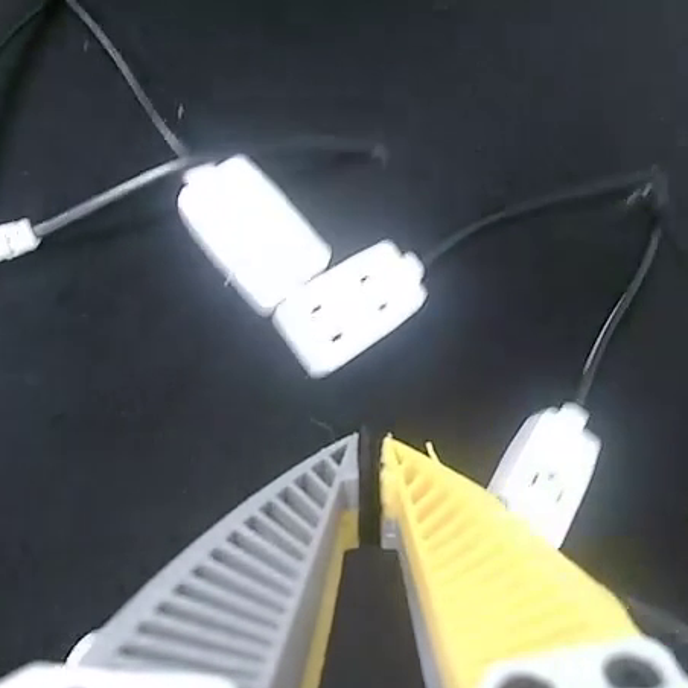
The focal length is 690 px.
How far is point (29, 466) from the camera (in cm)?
22.0
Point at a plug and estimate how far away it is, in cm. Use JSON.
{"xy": [332, 318], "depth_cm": 24.0}
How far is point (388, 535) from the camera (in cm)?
11.1
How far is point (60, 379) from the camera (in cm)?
22.7
